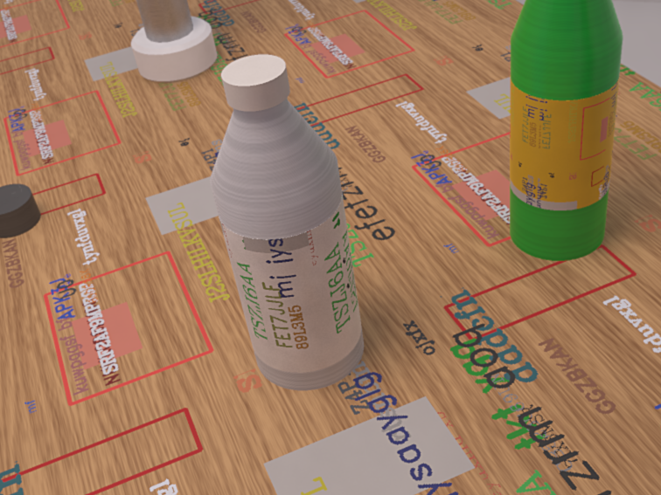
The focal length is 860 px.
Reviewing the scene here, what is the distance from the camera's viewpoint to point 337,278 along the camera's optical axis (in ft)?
1.47

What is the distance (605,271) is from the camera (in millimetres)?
530

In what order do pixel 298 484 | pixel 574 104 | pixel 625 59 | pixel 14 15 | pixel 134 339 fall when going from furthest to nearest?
1. pixel 625 59
2. pixel 14 15
3. pixel 134 339
4. pixel 574 104
5. pixel 298 484

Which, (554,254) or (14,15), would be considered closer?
(554,254)

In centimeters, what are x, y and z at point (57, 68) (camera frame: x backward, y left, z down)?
(-85.7, 27.3, -17.9)

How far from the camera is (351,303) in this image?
1.536 feet

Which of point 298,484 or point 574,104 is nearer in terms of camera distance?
point 298,484

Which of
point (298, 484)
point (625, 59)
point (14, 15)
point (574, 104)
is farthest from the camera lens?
point (625, 59)

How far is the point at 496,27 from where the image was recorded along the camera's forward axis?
2.638ft

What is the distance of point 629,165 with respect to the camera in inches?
24.04

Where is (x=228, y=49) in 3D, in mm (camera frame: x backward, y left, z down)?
(-841, 100, -194)

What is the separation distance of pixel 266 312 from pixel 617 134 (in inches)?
13.19

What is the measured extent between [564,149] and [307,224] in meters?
0.17

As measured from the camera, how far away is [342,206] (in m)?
0.44

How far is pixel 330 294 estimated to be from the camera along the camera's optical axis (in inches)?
17.66

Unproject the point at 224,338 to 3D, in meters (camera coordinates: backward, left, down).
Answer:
(-0.526, 0.065, 0.056)

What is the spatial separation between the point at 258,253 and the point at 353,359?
10.1 centimetres

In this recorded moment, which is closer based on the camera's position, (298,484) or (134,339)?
(298,484)

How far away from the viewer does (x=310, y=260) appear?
16.87 inches

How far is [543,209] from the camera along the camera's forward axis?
20.51 inches

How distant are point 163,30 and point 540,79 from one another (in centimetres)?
42.4

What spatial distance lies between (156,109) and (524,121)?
0.38 m

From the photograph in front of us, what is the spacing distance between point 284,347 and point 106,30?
0.58 m
